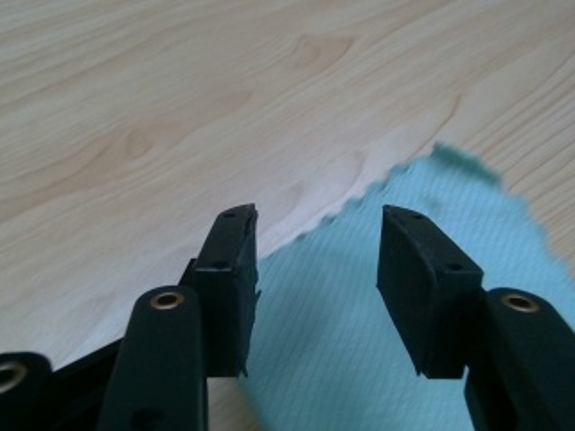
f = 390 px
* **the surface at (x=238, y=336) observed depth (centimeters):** 8
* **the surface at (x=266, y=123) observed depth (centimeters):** 18
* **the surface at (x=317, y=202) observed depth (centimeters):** 16
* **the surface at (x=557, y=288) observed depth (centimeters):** 15
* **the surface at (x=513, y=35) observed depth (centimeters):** 22
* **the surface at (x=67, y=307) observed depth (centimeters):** 14
